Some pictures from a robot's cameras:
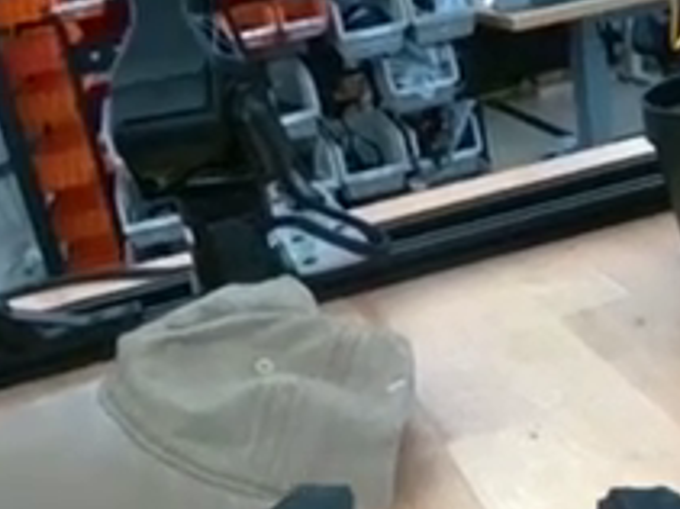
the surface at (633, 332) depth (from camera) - 51.6 cm
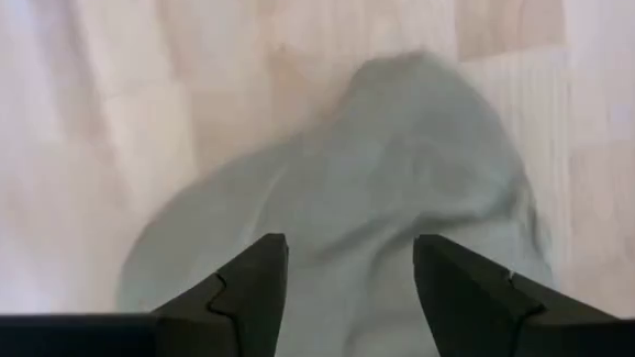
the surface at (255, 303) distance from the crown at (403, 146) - 12.4 cm
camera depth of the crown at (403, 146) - 17.3 cm
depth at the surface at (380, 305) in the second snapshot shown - 19.0 cm
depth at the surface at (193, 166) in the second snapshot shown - 18.7 cm
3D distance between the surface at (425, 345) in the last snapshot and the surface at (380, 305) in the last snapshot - 3.3 cm
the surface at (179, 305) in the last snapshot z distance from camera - 6.1 cm
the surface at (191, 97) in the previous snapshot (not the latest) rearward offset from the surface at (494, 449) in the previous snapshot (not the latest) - 15.5 cm
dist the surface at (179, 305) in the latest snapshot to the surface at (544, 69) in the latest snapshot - 17.4 cm
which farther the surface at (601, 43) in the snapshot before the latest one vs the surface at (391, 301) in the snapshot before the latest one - the surface at (601, 43) in the snapshot before the latest one
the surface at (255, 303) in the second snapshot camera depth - 6.9 cm
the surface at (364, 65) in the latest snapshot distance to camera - 16.8 cm
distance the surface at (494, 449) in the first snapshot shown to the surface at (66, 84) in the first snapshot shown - 199.0 cm
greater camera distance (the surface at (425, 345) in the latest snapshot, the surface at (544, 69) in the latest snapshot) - the surface at (425, 345) in the latest snapshot
